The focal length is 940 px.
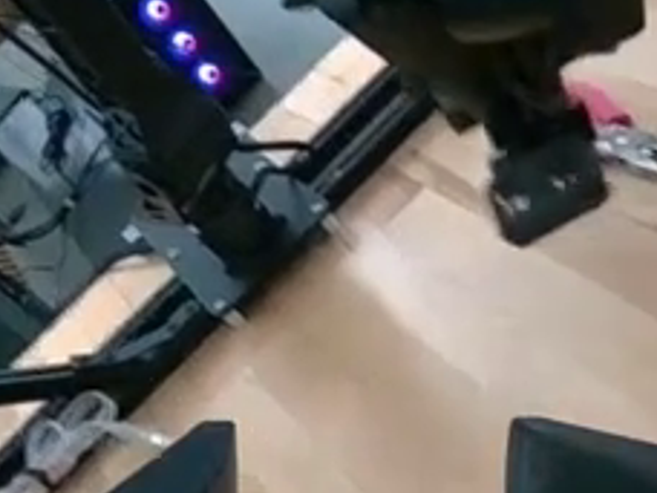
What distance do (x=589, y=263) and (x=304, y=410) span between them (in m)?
0.209

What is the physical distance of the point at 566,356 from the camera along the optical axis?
54.5cm

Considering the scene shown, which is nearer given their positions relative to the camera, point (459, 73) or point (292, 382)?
point (459, 73)

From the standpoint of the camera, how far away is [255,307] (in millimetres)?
734

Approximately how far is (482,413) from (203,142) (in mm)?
279

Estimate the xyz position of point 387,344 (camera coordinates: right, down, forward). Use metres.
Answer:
(0.039, 0.066, 0.630)

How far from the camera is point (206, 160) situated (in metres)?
0.682

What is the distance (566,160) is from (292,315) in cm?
30.2

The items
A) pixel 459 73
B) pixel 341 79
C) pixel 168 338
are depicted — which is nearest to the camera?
pixel 459 73

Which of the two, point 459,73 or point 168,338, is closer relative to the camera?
point 459,73

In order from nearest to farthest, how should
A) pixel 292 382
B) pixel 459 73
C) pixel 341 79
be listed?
pixel 459 73, pixel 292 382, pixel 341 79

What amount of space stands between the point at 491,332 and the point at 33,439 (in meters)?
0.351

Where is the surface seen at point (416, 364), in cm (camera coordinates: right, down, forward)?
(5.6, 7.7, 60.3)

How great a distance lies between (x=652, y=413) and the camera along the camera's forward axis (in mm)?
491

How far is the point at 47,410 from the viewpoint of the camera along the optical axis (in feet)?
2.352

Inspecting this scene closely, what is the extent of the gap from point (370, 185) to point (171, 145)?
0.173 metres

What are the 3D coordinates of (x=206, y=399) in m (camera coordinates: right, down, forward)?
(-0.092, 0.115, 0.695)

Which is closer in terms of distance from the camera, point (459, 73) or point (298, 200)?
point (459, 73)

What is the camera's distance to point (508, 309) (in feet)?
1.941

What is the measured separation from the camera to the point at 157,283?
811 millimetres

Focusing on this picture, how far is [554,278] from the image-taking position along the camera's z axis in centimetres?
58.9

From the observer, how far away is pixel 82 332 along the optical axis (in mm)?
838

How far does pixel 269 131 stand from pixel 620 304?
1.391ft
